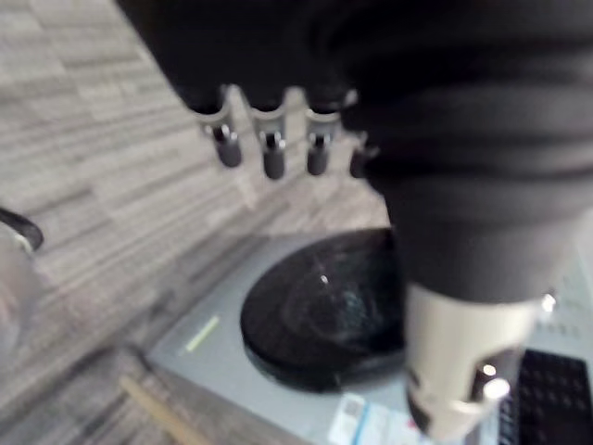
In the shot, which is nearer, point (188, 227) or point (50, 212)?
point (50, 212)

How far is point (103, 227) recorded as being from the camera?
2.020 feet

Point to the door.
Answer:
(325, 307)

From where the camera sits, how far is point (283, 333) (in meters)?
0.440

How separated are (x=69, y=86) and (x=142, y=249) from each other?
1.218 feet

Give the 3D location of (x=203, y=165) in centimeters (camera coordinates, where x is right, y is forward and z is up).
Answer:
(-29.9, 82.7, 19.3)

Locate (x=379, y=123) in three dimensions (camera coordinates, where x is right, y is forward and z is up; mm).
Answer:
(14, 52, 20)

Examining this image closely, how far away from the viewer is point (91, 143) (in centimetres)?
60.1

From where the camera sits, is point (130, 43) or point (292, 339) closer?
point (292, 339)

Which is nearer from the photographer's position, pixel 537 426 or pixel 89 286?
pixel 537 426

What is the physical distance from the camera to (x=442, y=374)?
0.218 feet

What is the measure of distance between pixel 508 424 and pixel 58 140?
837 mm

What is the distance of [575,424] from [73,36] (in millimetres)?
998

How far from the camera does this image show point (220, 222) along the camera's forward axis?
2.854 feet

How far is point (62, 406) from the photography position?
545 mm

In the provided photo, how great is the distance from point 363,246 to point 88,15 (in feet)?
2.564

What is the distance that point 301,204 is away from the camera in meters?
1.213

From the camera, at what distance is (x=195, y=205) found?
0.800m
